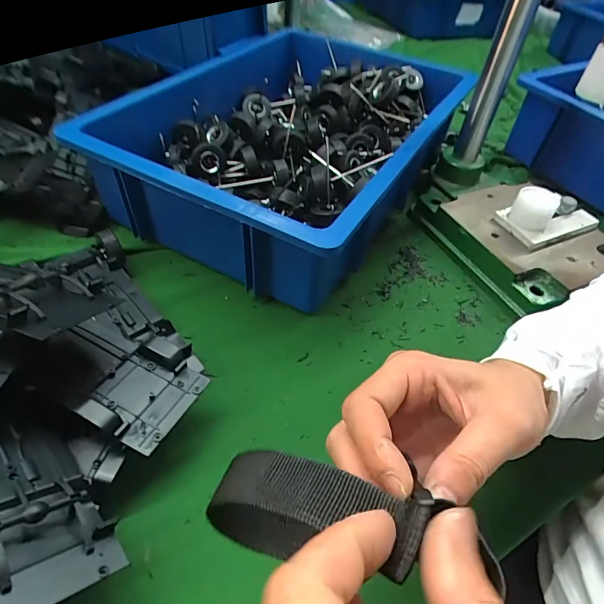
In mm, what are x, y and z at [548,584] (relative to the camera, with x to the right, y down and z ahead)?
(205, 235, 356)

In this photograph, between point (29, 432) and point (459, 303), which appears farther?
point (459, 303)

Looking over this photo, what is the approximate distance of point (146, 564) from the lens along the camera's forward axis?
0.279 metres

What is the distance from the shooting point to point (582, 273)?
44.9 centimetres

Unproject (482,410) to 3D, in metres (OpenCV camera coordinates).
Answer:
(0.088, 0.053, 0.209)

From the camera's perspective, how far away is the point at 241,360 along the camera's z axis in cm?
38.5

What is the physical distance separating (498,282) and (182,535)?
14.90 inches

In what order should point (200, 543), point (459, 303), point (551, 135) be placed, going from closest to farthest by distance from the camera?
point (200, 543), point (459, 303), point (551, 135)

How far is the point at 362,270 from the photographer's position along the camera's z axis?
0.473m

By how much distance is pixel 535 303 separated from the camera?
438 millimetres

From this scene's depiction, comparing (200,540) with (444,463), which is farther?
(200,540)

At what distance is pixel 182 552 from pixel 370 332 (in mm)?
243

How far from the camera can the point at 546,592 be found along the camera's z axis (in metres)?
0.356

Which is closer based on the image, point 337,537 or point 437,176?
point 337,537

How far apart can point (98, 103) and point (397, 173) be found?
1.964 feet

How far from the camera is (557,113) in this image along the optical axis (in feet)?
2.031

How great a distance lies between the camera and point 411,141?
1.527ft

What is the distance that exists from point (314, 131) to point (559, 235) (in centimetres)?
33.4

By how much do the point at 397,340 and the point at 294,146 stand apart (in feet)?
0.908

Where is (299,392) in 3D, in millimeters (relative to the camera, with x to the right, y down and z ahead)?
(-2, 78, 371)

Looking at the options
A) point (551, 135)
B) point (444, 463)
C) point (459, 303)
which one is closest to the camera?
point (444, 463)

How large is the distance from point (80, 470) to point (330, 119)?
53.5 cm

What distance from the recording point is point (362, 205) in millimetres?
376
